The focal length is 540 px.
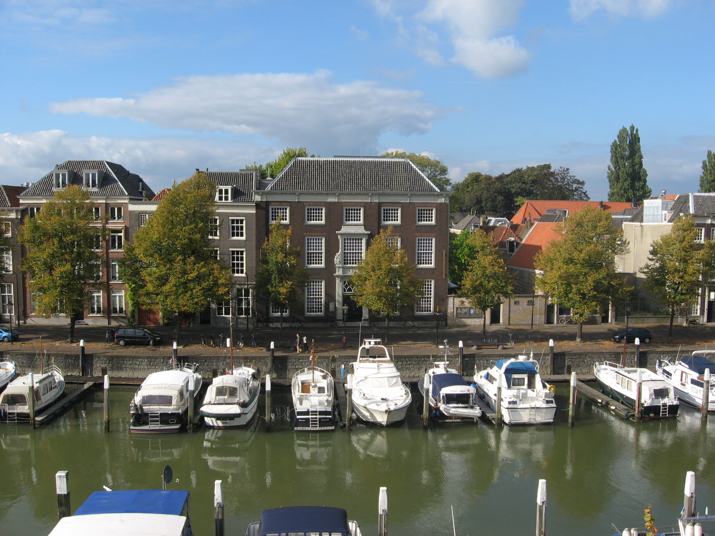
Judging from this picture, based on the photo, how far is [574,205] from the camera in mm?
79250

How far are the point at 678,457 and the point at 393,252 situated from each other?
20832 millimetres

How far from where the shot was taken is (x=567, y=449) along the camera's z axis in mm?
25594

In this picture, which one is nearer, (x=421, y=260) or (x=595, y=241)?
(x=595, y=241)

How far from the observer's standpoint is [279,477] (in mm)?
22484

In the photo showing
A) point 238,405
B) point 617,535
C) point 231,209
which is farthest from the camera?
point 231,209

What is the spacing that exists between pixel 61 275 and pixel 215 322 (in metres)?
12.1

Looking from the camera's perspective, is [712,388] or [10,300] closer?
[712,388]

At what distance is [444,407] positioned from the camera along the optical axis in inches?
1093

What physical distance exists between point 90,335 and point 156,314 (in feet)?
17.6

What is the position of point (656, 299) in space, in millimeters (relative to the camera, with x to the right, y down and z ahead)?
(22600, 2373, 40719)

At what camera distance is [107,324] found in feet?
147

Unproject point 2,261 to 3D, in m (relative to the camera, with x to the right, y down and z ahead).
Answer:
(-27.23, -0.46, 41.38)

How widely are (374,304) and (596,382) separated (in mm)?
15257

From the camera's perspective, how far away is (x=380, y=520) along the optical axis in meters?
16.5

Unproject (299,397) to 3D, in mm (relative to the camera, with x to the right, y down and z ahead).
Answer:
(-2933, 6612, 27422)

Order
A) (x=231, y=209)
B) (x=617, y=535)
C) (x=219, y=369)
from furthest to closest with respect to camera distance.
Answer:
(x=231, y=209) → (x=219, y=369) → (x=617, y=535)

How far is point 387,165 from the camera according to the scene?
46.4m

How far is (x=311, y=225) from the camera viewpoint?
44.4 meters

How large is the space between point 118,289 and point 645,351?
40.2 meters

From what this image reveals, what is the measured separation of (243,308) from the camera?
43844 mm

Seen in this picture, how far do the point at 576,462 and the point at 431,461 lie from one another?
6488mm

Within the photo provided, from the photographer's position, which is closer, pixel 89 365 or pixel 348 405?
pixel 348 405
